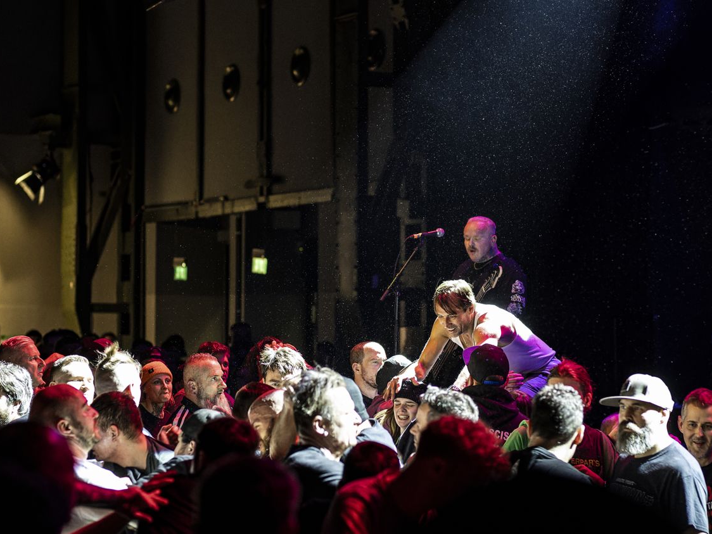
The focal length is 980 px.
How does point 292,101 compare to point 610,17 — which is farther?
point 292,101

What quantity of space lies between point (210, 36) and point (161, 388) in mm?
8472

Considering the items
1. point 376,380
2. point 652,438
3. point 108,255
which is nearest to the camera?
point 652,438

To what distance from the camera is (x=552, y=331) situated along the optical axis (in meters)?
9.85

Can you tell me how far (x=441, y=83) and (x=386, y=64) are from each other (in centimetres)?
60

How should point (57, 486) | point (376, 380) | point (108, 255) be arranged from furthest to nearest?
point (108, 255), point (376, 380), point (57, 486)

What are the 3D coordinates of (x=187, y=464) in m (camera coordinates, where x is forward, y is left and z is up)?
(3.12, 0.54, -0.63)

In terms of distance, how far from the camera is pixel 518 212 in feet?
32.9

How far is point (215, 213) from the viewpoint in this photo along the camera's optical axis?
1319cm

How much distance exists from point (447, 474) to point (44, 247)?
1417 centimetres

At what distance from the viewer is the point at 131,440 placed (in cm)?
389

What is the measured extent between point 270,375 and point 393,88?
503 centimetres

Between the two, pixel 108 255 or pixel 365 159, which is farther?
pixel 108 255

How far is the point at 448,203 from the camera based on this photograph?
32.8 feet

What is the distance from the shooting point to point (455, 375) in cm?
729

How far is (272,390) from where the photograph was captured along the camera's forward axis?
161 inches

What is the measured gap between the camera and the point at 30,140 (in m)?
15.3

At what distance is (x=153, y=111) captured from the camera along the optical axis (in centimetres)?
1470

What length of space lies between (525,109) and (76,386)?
6270 mm

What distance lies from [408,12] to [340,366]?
144 inches

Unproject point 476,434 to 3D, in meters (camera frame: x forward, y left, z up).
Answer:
(2.53, -0.31, -0.43)

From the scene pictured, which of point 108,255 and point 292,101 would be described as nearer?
point 292,101

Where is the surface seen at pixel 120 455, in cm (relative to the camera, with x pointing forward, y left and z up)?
(387, 93, -74)
